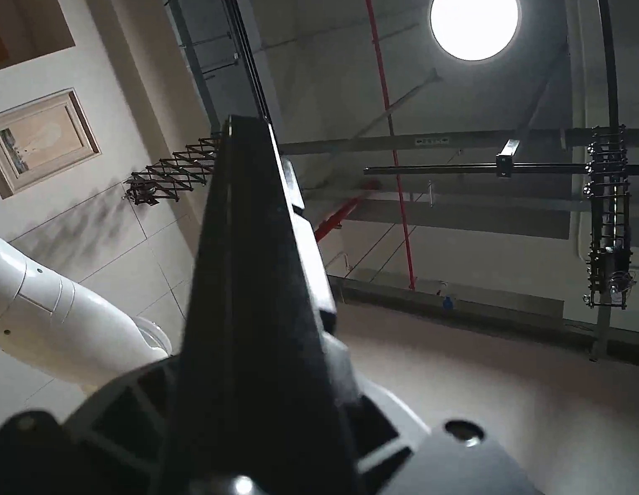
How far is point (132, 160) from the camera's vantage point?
234.0cm

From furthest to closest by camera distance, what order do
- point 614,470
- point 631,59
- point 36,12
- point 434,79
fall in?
point 434,79 > point 631,59 > point 36,12 > point 614,470

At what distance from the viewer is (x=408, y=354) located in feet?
7.80

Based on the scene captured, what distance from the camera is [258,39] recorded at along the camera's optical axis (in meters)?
4.61

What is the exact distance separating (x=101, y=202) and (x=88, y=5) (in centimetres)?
116.4

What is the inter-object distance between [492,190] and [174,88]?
3056mm

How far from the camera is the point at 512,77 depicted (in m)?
3.51

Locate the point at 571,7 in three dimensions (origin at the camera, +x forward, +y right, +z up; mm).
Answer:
(2871, 1944, 1768)

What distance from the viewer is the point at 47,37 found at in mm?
2054

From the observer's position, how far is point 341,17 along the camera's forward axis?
13.232ft

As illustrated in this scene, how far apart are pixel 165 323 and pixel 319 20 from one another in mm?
3472

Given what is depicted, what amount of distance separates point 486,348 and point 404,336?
455mm

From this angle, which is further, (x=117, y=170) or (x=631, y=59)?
(x=631, y=59)

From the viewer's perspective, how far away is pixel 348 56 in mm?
4211

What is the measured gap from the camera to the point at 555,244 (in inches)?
154.59

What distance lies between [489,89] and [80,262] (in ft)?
11.80

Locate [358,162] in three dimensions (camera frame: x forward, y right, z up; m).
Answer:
(4.745, 0.474, 0.965)

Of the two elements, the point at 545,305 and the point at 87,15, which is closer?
the point at 87,15

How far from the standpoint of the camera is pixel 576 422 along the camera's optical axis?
1.77 metres

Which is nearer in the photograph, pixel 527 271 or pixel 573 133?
pixel 573 133

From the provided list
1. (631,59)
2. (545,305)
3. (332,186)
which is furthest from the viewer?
(332,186)

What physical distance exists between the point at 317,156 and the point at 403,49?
5.094 feet

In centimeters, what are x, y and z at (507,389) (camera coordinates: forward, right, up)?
(202.1, 92.2, -68.9)
